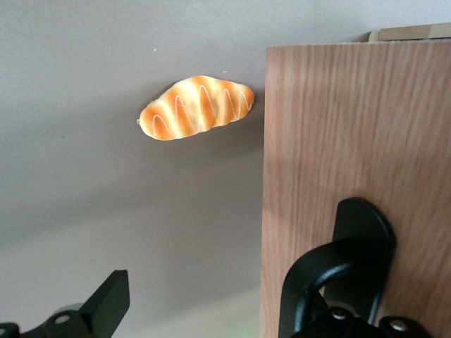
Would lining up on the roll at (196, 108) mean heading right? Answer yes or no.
no
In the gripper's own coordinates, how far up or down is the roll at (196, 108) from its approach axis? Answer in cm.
9.9cm up
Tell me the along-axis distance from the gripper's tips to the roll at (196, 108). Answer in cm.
approximately 15.2cm
